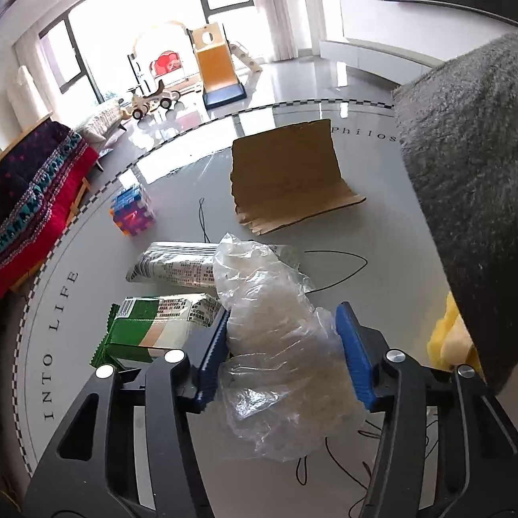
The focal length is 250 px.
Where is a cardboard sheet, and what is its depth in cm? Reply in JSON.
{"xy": [289, 179], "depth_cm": 22.3}
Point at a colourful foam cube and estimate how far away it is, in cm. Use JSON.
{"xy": [132, 211], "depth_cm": 21.3}
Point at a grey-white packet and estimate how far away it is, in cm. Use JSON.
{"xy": [178, 269], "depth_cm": 16.0}
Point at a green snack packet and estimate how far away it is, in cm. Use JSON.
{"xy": [154, 327], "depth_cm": 11.3}
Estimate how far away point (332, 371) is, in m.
0.10
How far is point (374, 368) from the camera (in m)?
0.07
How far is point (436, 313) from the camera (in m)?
0.14
